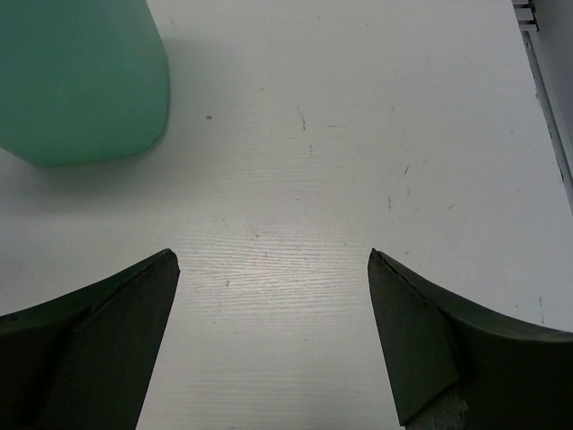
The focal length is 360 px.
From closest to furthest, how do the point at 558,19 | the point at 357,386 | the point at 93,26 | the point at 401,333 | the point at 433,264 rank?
the point at 401,333 → the point at 93,26 → the point at 357,386 → the point at 433,264 → the point at 558,19

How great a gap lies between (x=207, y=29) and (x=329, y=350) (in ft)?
1.369

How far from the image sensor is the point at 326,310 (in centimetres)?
33.9

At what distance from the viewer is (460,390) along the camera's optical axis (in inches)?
2.82

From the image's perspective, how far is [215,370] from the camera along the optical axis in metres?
0.325

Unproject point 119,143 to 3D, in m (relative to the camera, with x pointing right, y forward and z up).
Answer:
(-0.177, 0.373, 0.076)

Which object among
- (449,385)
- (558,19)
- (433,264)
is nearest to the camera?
(449,385)

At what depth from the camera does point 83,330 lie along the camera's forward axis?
81mm

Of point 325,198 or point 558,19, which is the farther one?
point 558,19

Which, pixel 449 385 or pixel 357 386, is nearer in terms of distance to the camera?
pixel 449 385

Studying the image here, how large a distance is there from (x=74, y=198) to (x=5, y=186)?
8.5cm

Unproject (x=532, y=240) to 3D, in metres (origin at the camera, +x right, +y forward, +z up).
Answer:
(0.249, 0.354, -0.026)

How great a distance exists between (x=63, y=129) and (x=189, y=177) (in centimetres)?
12.5

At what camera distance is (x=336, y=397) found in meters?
0.313

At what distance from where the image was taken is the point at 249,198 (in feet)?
1.250

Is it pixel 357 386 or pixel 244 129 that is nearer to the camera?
pixel 357 386

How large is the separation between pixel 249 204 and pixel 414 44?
290 mm

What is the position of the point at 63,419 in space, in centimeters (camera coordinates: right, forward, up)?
(-4.9, 7.6, -4.5)

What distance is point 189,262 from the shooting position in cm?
36.0

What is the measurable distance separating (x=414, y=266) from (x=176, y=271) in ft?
0.878

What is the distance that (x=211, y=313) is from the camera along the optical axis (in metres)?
0.342

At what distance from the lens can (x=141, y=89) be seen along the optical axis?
1.124ft

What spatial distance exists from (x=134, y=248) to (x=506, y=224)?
385mm
